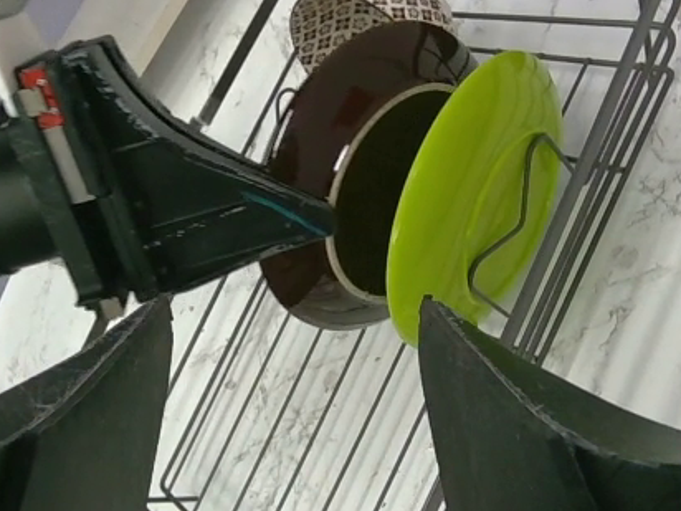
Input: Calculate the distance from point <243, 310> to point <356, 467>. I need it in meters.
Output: 0.156 m
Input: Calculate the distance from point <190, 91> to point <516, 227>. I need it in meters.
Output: 0.443 m
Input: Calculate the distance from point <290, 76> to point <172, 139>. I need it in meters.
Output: 0.342 m
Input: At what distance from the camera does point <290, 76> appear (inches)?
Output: 22.1 in
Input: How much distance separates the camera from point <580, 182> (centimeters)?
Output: 28.3 cm
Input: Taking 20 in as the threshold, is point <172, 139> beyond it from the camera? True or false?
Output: False
